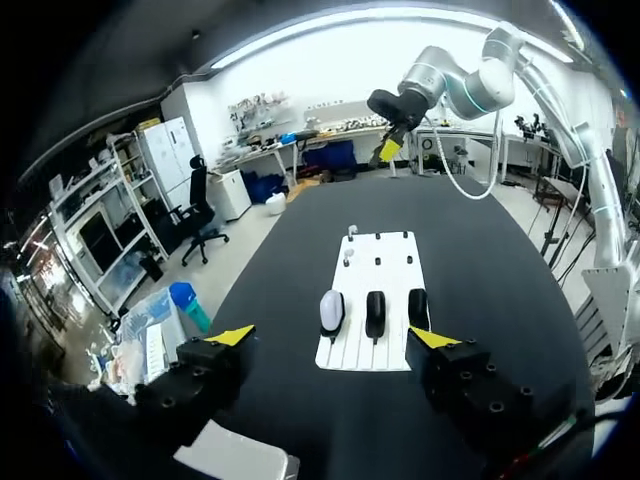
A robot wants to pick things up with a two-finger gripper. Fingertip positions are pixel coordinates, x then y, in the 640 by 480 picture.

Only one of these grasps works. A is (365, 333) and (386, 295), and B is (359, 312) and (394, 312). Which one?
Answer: B

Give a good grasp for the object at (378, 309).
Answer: [[359, 322], [393, 321]]

